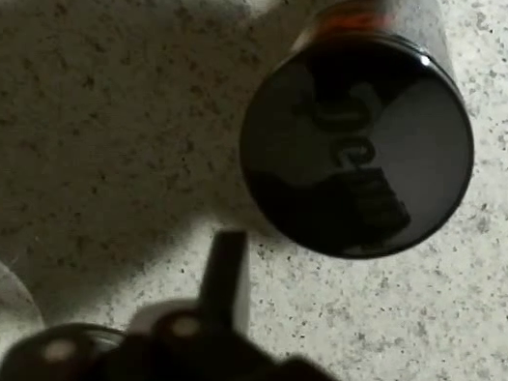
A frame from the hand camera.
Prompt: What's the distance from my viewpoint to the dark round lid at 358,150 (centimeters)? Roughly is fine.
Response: approximately 23 cm

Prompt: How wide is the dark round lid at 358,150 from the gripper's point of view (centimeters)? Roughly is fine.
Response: approximately 8 cm

